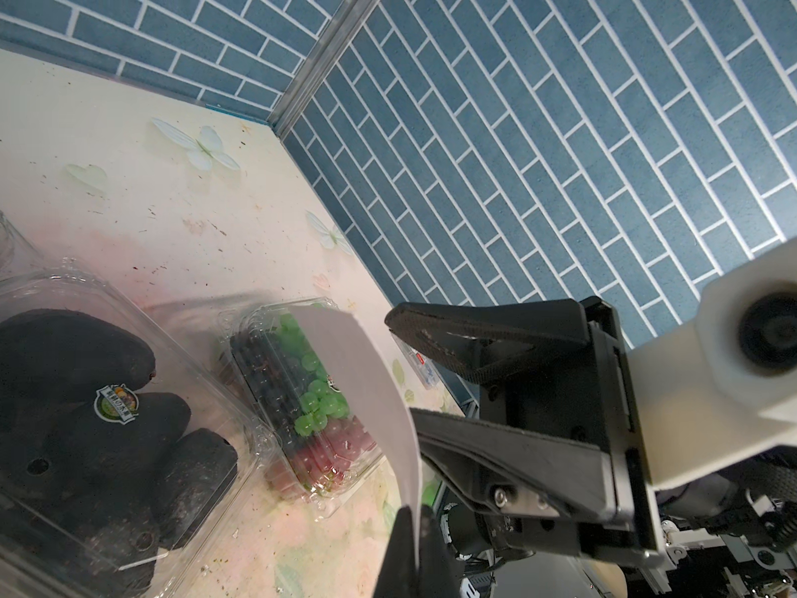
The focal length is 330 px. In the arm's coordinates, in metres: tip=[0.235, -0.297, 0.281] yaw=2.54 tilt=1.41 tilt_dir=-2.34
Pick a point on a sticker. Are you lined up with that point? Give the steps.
Sticker: pixel (118, 403)
Spot straight below the gripper: below the image
Offset right in the image ~ -0.074 m
Offset up in the image ~ 0.089 m
Image right, in the arm's axes = (cos(yaw), sin(yaw)) = (cos(2.54), sin(2.54)) = (-0.824, 0.566)
Image up, in the arm's axes = (-sin(yaw), cos(yaw)) = (-0.566, -0.824)
Move = offset right * image right + offset up * image up = -0.074 * (-0.824, 0.566) + 0.089 * (-0.566, -0.824) = (0.011, -0.115) m
Target = tip + move = (0.235, -0.297) + (0.011, -0.115) = (0.246, -0.412) m
Distance to move = sqrt(0.011**2 + (-0.115)**2) = 0.116 m
Lined up (within 0.02 m)? 0.116 >= 0.02, so no
